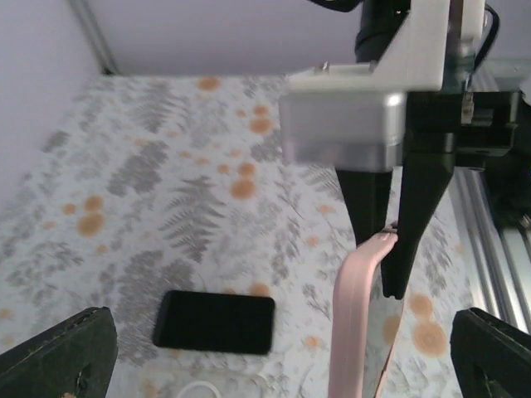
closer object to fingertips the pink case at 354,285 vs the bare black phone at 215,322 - the pink case
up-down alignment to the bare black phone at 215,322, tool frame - down 9.9 inches
